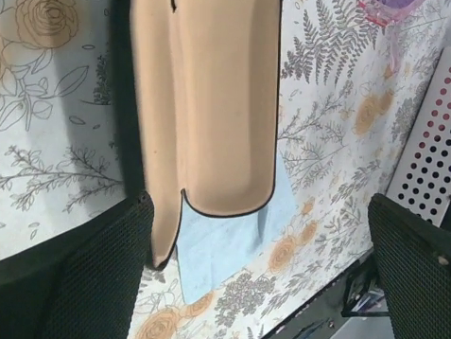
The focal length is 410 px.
closer object to fingertips the blue cloth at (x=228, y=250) vs the white perforated basket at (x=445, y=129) ... The blue cloth.
the case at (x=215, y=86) forward separation from fingertips along the gripper's pointing direction ... 101 millimetres.
lateral move to align with the case ... Left 29 millimetres.
